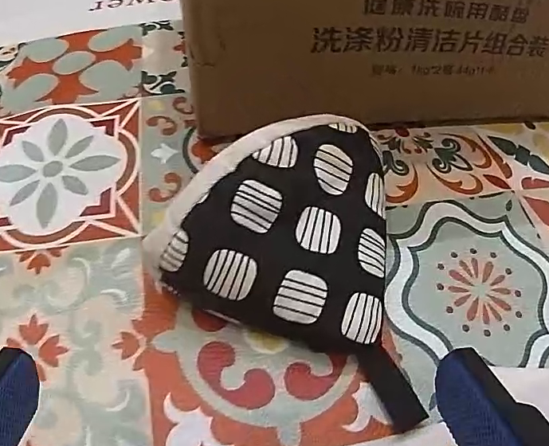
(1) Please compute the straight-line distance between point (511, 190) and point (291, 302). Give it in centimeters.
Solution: Around 14.4 centimeters.
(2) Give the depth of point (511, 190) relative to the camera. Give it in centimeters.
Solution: Approximately 23.2 centimeters.
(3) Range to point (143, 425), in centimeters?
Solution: I'd estimate 15.4 centimeters.
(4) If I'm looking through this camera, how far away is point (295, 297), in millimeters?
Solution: The depth is 161 millimeters.
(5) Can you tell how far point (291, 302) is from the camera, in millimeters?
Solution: Its depth is about 161 millimeters.
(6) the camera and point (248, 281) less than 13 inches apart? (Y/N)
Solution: Y
